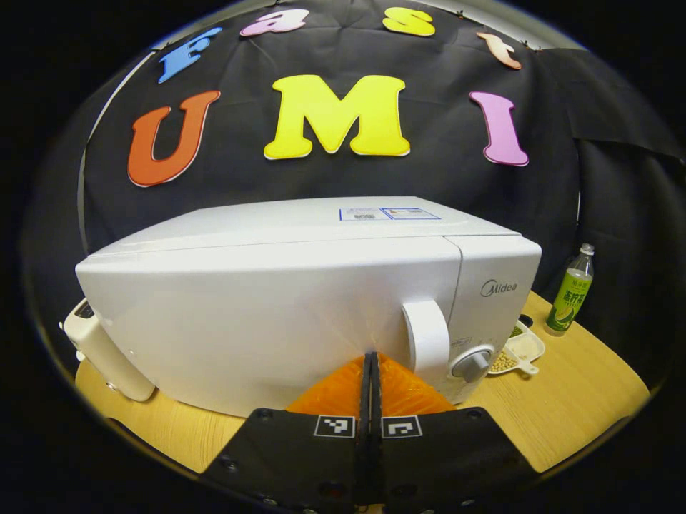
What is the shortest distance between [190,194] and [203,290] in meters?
0.50

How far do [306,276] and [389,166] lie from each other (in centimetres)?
48.5

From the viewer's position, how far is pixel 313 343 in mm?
123

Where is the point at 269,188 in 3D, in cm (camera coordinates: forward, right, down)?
(49.0, -17.3, -17.9)

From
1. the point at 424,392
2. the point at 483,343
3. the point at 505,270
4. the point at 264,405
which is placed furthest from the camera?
the point at 264,405

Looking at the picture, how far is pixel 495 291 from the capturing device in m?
0.12

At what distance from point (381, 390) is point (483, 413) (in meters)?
0.05

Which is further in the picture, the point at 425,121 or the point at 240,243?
the point at 425,121

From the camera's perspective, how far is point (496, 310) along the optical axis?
122 millimetres

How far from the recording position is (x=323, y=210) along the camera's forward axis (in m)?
0.21

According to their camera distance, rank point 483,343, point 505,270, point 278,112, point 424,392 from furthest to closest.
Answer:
point 278,112 > point 483,343 > point 505,270 > point 424,392

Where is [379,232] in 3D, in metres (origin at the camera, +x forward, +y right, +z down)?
(0.130, 0.021, -0.016)

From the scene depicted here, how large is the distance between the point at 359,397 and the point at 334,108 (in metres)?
0.61

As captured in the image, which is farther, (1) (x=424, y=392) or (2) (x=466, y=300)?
(2) (x=466, y=300)

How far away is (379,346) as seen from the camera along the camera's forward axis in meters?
0.13

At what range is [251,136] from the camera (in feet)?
1.46

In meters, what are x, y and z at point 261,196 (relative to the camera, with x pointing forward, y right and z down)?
(0.492, -0.193, -0.157)

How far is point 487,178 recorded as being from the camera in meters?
0.49

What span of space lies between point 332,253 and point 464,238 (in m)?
0.08

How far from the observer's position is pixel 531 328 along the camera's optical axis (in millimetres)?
311

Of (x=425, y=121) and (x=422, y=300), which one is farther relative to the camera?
(x=425, y=121)

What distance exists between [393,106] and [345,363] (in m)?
0.62

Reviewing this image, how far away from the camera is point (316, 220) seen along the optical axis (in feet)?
0.55
